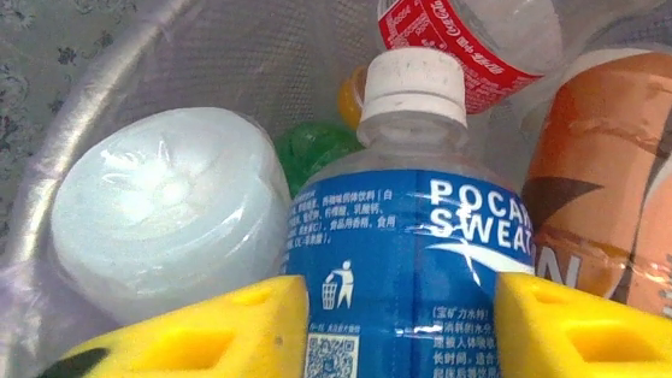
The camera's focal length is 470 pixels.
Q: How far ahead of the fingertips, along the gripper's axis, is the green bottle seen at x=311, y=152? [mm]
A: The remaining forward travel before the fingers are even with the green bottle seen at x=311, y=152 is 110 millimeters.
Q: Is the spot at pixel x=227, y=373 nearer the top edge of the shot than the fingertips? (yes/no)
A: No.
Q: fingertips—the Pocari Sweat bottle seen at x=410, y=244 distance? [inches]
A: The Pocari Sweat bottle seen at x=410, y=244 lies roughly 0.5 inches from the fingertips.
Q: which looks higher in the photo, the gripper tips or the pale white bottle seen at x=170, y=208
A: In the photo, the pale white bottle seen at x=170, y=208 appears higher than the gripper tips.
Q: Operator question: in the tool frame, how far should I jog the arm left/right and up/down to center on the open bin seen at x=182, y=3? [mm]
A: To line the gripper up with the open bin seen at x=182, y=3 in its own frame, it should move 64 millimeters left and 44 millimeters up.
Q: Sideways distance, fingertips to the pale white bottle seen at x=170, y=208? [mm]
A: Seen from the wrist camera, the pale white bottle seen at x=170, y=208 is offset from the fingertips by 52 millimeters left.
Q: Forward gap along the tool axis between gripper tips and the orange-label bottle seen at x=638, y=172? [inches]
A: Along the tool axis, the orange-label bottle seen at x=638, y=172 sits beyond the tool tip by 1.5 inches.
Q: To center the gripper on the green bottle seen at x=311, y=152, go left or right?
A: The lateral correction needed for the green bottle seen at x=311, y=152 is to the left.
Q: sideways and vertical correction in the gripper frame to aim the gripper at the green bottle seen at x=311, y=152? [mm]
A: In the gripper's frame, pointing the fingers straight at the green bottle seen at x=311, y=152 calls for a shift of 37 millimeters left and 27 millimeters down.
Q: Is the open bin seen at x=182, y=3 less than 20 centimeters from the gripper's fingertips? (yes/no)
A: yes
